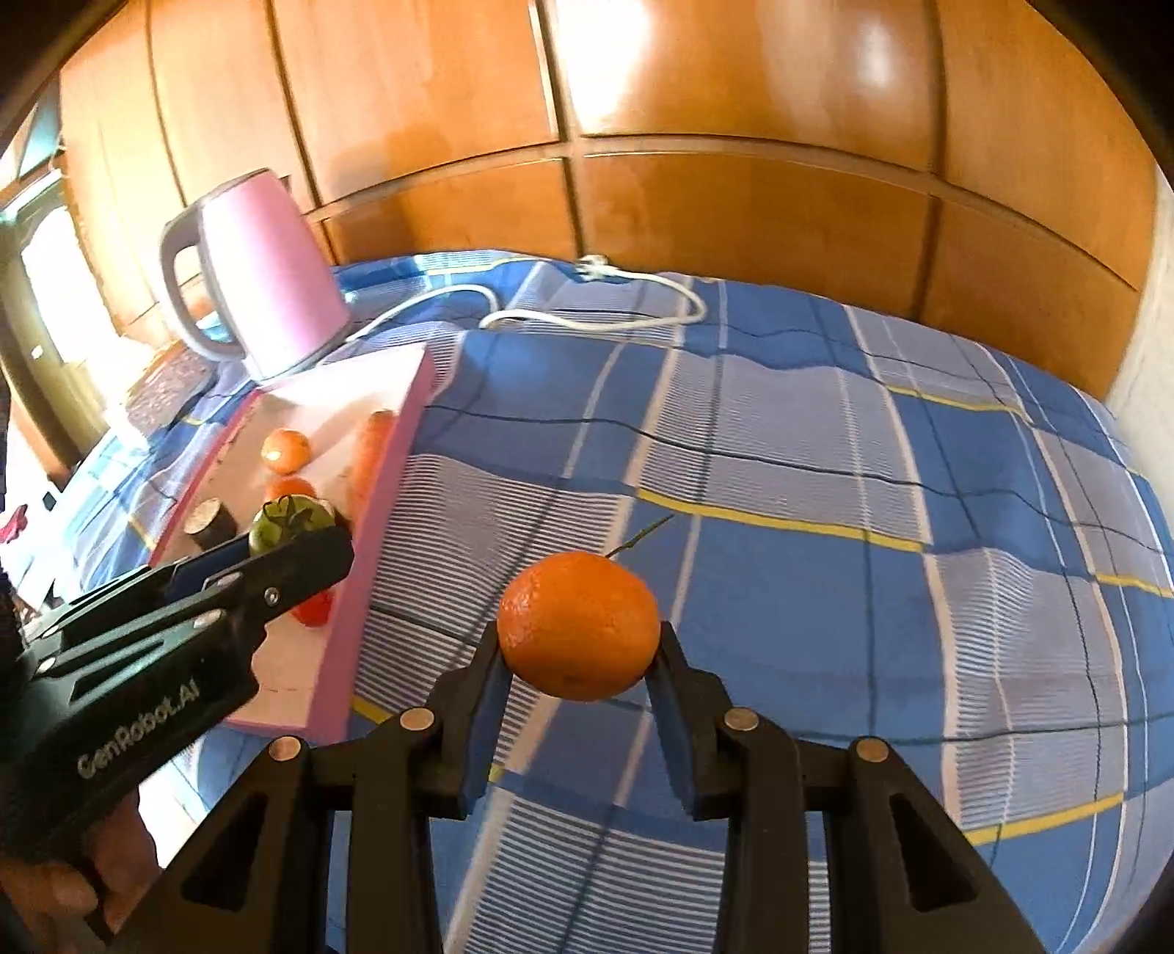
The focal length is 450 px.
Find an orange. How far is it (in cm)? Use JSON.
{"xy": [577, 621], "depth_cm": 9.6}
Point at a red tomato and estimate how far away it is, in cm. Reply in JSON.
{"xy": [312, 614], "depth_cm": 18.9}
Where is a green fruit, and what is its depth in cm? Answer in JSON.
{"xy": [291, 514], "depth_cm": 12.7}
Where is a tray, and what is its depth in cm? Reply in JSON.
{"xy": [303, 667], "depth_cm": 18.3}
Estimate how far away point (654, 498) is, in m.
0.237
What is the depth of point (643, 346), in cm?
33.0
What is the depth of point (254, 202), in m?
0.282
